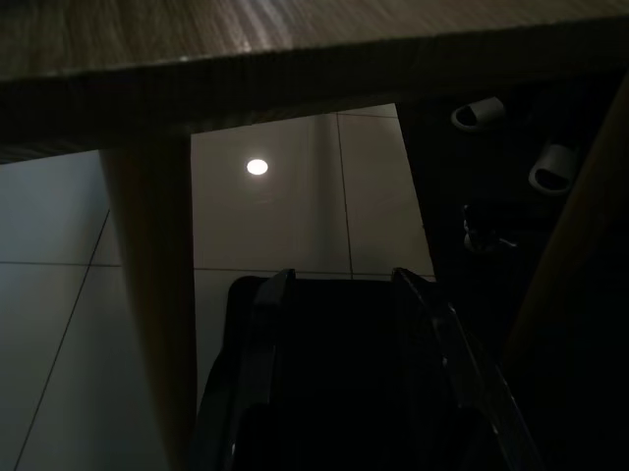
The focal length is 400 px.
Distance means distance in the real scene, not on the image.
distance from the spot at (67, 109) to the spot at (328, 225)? 84 centimeters
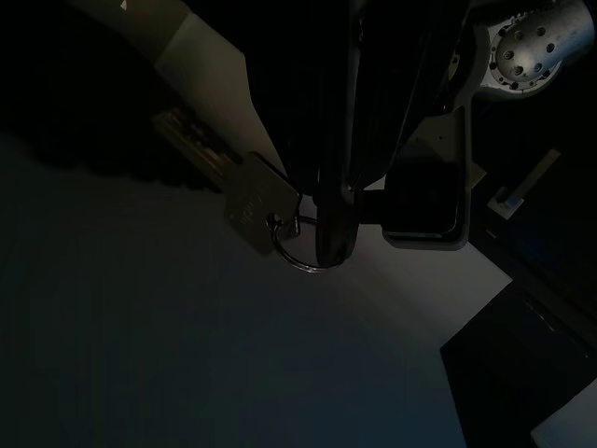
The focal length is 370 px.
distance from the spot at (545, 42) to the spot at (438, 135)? 18 centimeters
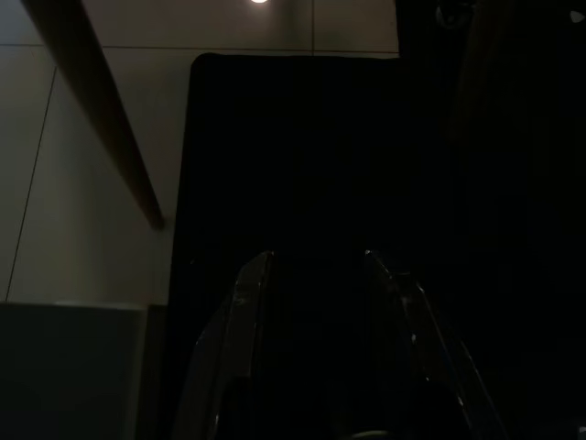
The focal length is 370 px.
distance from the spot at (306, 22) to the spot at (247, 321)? 91 centimeters
